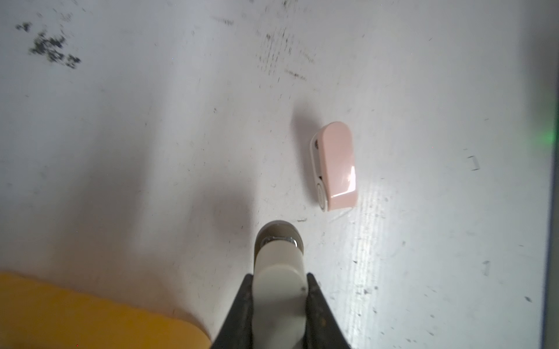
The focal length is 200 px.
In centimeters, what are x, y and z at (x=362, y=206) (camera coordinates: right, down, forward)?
(7.6, 3.1, 17.8)

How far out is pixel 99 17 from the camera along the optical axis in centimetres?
18.7

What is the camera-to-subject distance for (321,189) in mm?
159

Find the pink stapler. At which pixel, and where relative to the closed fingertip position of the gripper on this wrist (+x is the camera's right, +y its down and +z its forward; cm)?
[335, 166], offset (4.3, -5.4, 5.2)

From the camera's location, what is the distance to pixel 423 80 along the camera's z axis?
0.624 feet

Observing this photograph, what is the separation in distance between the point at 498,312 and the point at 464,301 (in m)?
0.032

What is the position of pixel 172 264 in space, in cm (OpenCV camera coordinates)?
(-9.1, 7.6, 16.9)

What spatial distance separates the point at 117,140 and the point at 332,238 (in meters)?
0.211

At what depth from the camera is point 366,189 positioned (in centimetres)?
18.0

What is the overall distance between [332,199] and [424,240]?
0.103 m

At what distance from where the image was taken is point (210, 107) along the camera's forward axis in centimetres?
18.3

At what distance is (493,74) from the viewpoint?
0.193m

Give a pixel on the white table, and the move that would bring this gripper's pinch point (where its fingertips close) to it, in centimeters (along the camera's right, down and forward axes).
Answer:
(151,121), offset (-11.5, -9.3, 8.6)

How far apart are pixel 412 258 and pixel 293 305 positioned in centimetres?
15.3

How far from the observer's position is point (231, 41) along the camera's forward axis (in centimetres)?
18.9

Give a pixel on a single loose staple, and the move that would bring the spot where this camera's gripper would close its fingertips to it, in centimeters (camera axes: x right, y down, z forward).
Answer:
(474, 163), offset (18.5, -5.7, 9.0)

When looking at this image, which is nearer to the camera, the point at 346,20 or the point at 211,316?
the point at 211,316

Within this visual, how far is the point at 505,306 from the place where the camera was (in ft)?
0.571

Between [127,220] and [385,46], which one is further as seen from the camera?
[385,46]

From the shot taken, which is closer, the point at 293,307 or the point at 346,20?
the point at 293,307
